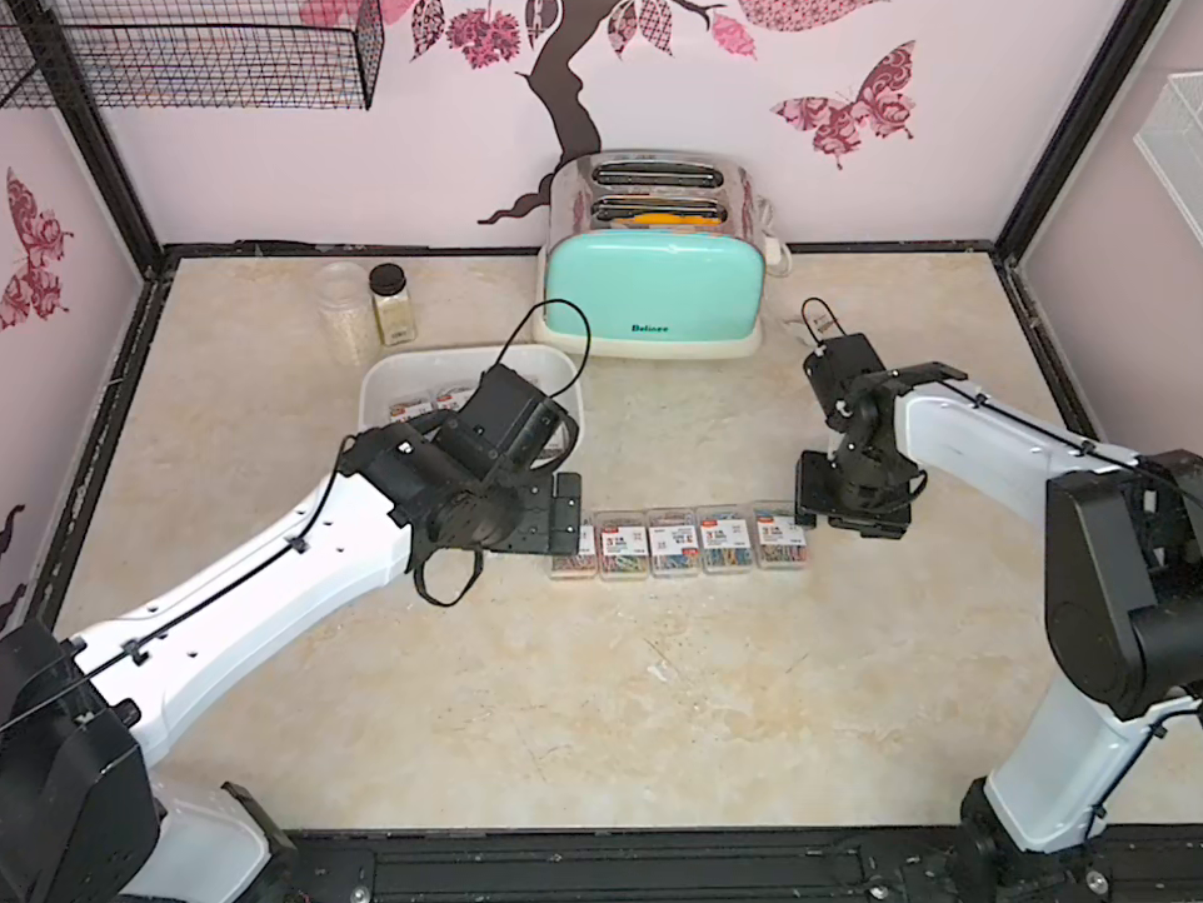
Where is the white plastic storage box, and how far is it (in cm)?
(389, 392), 102.4 cm
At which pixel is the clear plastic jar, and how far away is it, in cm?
(347, 312), 104.8 cm
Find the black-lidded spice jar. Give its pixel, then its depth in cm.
(397, 318), 109.2 cm
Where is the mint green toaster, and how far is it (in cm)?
(657, 253), 99.3 cm
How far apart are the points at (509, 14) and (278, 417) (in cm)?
53.9
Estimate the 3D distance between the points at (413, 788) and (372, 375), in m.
0.425
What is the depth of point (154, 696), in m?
0.427
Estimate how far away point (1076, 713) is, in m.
0.555
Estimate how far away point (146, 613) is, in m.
0.458
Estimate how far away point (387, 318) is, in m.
1.095
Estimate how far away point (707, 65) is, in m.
1.073
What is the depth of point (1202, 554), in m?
0.501
